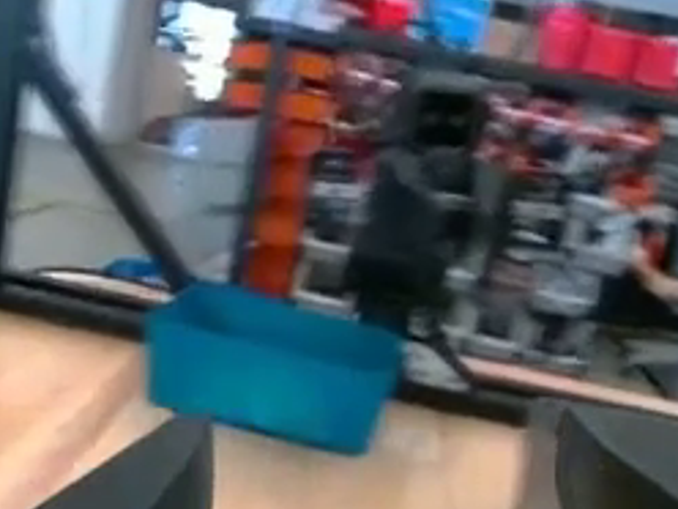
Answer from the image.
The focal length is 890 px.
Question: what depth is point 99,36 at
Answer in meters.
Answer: 4.640

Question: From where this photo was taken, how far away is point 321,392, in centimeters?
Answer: 62.4

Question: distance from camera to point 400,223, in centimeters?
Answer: 61.4

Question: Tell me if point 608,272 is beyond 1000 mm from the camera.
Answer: Yep

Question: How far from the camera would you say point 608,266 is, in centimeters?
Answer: 223.2

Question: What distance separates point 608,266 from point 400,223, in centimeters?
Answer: 173.6

